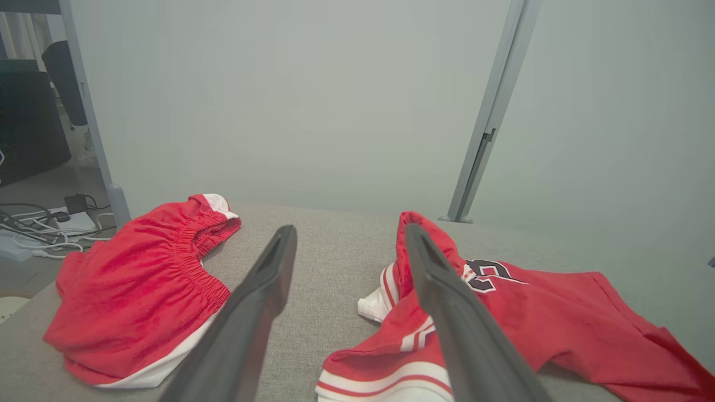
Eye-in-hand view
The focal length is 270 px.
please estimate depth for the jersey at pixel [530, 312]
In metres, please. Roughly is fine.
0.24 meters
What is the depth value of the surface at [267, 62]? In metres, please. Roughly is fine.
0.62 meters
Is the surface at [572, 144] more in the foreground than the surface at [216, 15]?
no
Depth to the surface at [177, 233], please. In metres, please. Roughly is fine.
0.30 meters
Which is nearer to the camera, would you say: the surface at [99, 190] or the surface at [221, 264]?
the surface at [221, 264]
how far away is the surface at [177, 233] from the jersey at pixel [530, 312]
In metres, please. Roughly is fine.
0.36 meters
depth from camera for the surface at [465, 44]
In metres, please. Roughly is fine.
0.61 meters
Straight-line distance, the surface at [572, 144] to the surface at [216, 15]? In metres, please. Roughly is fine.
0.93 meters
